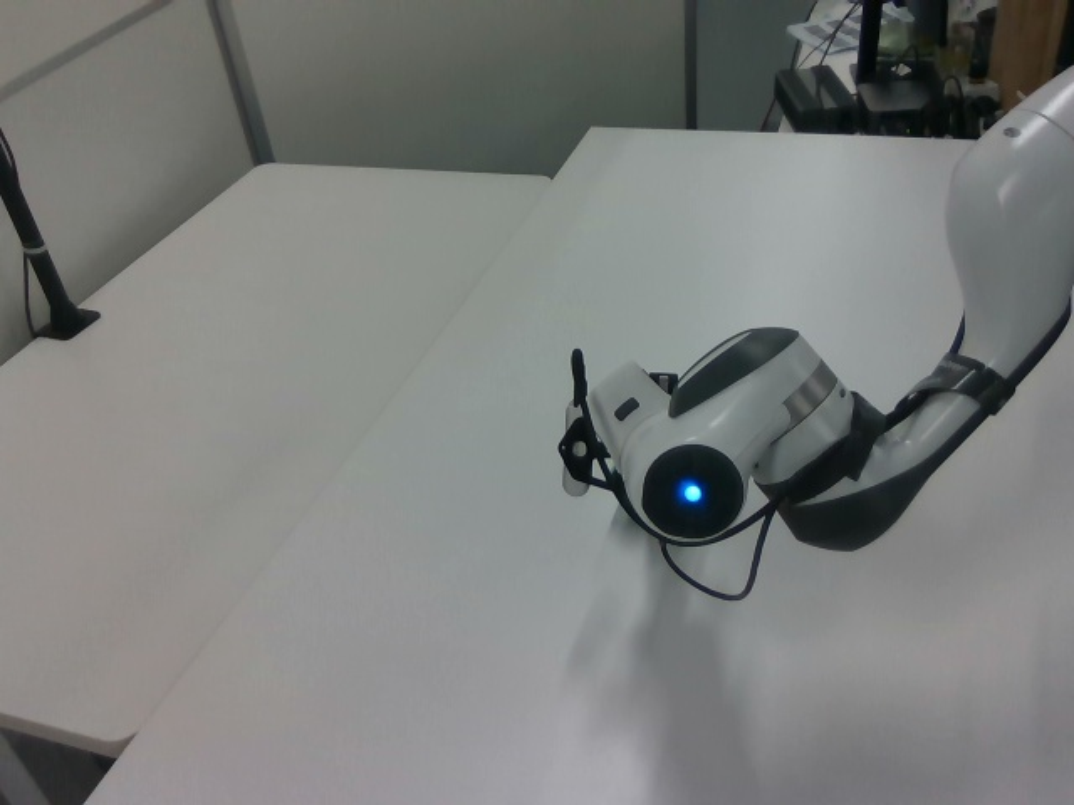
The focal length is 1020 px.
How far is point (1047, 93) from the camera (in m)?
0.706
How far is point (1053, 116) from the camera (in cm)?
69.0
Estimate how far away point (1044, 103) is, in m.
0.700
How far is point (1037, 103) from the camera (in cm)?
70.5
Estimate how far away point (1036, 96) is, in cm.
71.4
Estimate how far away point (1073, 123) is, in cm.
68.1
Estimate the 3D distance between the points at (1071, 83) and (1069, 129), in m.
0.042
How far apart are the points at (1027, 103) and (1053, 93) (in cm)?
1.7
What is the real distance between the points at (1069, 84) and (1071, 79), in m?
0.006
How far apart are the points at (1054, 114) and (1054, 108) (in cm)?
0.6
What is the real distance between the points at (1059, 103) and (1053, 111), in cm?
0.8
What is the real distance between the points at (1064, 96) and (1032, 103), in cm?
2.1
